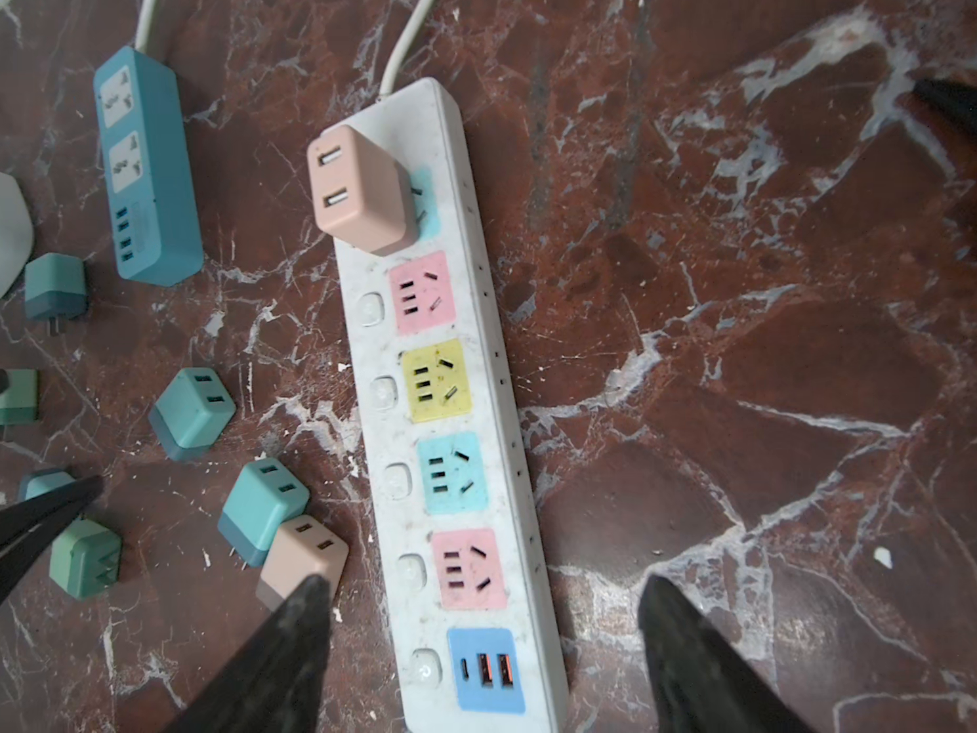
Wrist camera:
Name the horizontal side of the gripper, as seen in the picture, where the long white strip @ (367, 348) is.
left

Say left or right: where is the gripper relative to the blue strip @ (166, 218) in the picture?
right

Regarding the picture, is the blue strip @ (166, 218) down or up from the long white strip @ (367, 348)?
up

